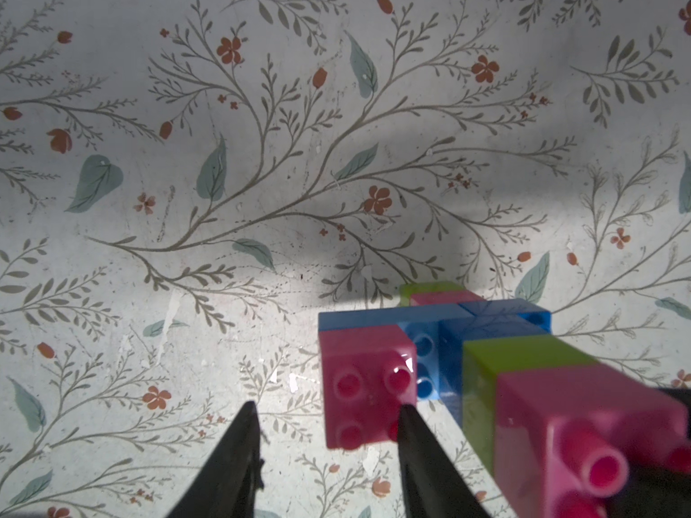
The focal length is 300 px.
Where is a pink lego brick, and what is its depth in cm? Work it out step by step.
Location: (366, 356)
Opposite edges: (323, 390), (415, 384)
Apparent size = sqrt((415 - 323)**2 + (390 - 384)**2) = 92 px
Real size ~ 2.9 cm
Distance from the camera = focal length * real size / apparent size = 300 * 2.9 / 92 = 9.5 cm
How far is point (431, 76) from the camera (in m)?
0.167
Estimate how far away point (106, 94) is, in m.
0.154
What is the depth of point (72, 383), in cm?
16.6
